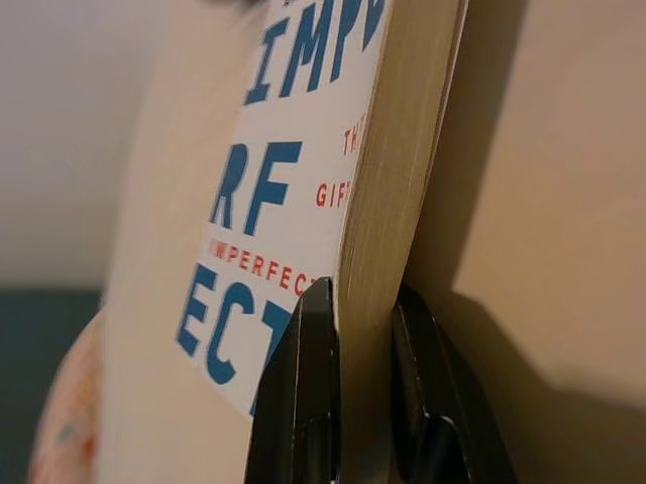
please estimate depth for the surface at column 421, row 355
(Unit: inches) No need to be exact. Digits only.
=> 3
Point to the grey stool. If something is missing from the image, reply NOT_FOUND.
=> NOT_FOUND
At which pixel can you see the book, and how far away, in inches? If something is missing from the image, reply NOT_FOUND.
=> column 333, row 171, 5 in
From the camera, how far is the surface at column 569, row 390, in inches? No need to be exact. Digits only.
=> 3
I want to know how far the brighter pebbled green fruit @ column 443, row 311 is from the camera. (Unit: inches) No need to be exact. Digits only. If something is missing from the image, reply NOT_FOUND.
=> NOT_FOUND
